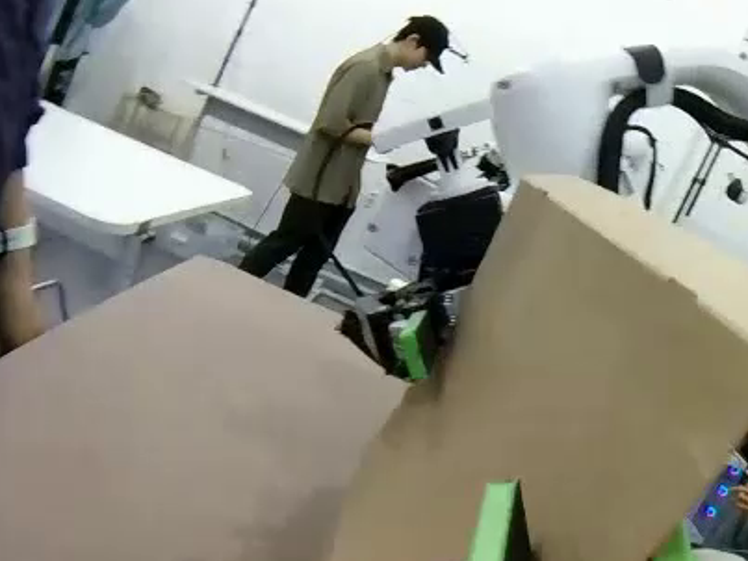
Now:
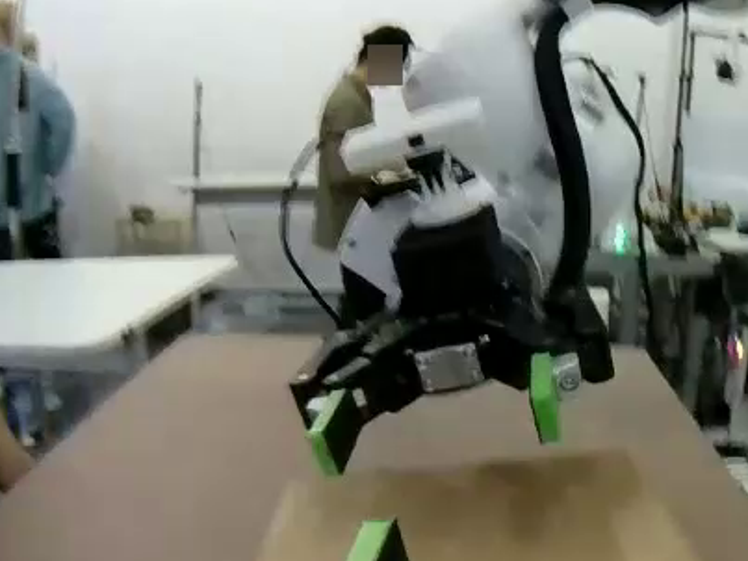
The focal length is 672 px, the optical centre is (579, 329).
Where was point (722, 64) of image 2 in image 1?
[736, 181]
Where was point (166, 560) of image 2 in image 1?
[182, 477]
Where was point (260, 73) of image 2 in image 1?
[312, 13]
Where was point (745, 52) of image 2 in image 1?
out of view
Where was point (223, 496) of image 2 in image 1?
[238, 434]
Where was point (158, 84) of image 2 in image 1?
out of view
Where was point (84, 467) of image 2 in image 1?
[101, 351]
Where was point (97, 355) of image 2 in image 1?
[110, 235]
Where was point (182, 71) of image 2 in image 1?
out of view
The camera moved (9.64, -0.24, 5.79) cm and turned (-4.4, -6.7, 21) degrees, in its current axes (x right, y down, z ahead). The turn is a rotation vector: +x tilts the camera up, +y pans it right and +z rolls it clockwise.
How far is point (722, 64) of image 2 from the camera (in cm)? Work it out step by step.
In image 1: (736, 181)
Lens distortion: too large to triangulate
Depth ~ 259.6 cm
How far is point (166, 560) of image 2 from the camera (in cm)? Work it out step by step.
In image 1: (182, 477)
Lens distortion: too large to triangulate
Depth ~ 35.3 cm
